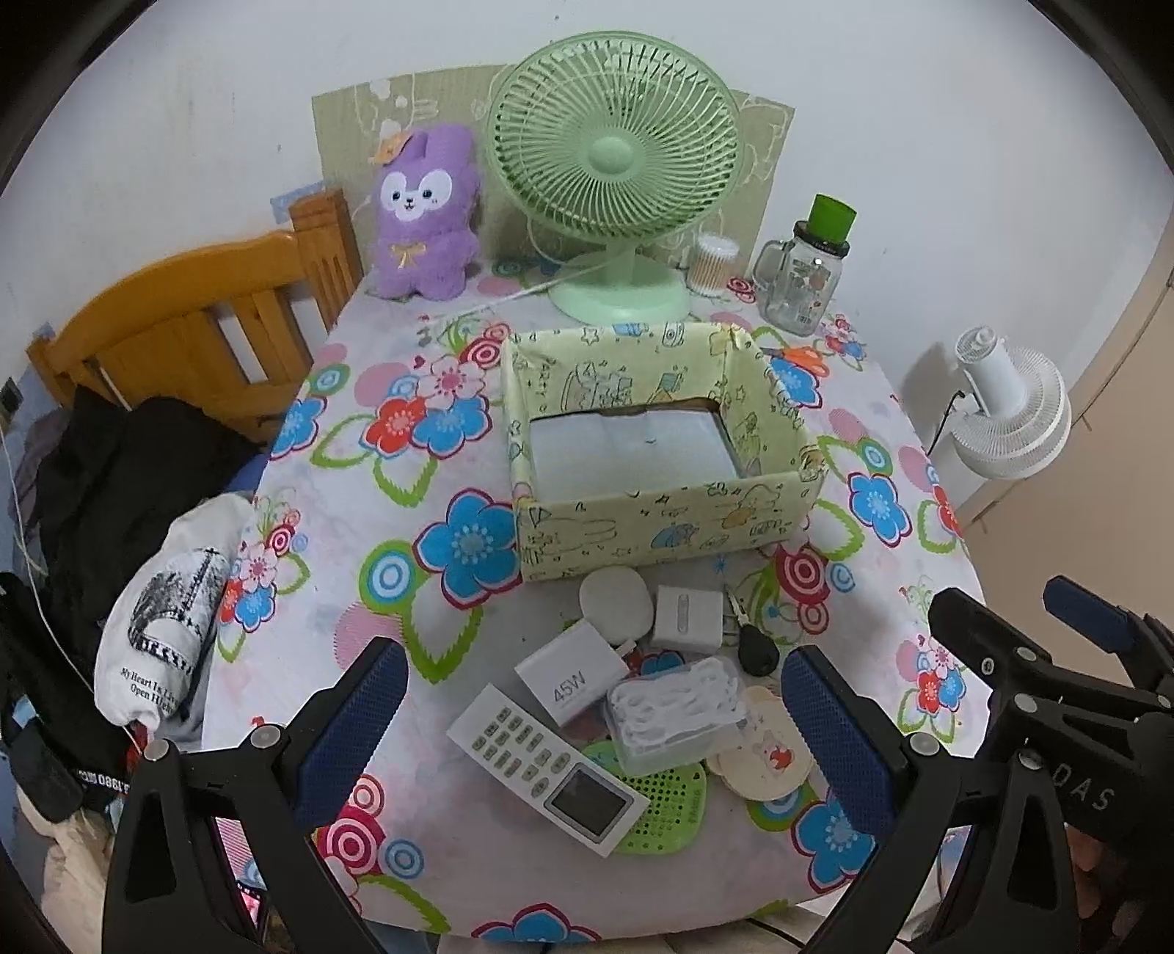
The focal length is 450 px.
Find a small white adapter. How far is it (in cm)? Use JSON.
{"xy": [577, 667], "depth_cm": 26.1}
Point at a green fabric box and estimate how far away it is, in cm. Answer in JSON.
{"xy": [698, 362], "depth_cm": 35.6}
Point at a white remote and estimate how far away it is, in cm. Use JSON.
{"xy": [560, 783], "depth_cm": 22.4}
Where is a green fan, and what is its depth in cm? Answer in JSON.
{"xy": [613, 133], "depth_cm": 25.4}
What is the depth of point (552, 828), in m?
0.230
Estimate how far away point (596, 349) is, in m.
0.327
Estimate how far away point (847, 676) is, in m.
0.291
